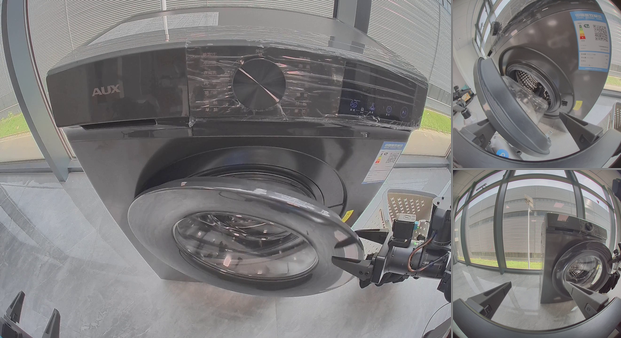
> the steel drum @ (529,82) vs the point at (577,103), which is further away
the steel drum @ (529,82)
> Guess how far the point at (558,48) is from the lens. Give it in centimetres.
The camera is 10.0 cm from the point at (558,48).
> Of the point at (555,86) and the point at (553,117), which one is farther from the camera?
The more distant is the point at (553,117).
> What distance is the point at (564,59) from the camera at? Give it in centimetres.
10.8 cm from the camera.
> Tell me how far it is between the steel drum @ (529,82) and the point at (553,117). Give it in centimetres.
Somewhere around 42.2 cm.
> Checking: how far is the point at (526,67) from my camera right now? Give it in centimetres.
It's 18.7 cm away.
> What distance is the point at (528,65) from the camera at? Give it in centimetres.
That's 17.7 cm.
